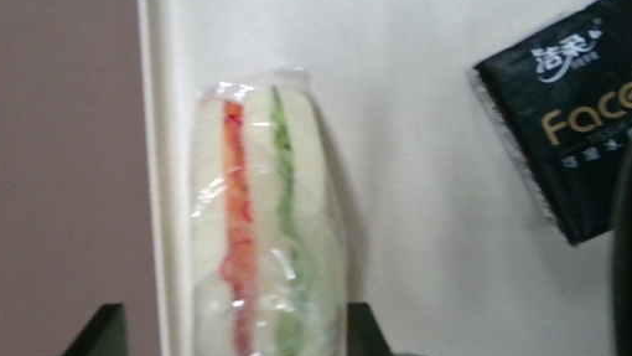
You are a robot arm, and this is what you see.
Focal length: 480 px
Which way should you move, and how far in each direction, so you point directly at the sandwich at [264, 277] in meters?
=> 0.008 meters to the right, 0.012 meters up
Which way should you move, and how far in each direction, so you point directly at the black packet at [576, 128] in meters?
=> 0.112 meters to the right, 0.060 meters up
How far does the hand have to reach forward to get level with the black packet at [576, 128] in meters?
=> roughly 0.010 meters
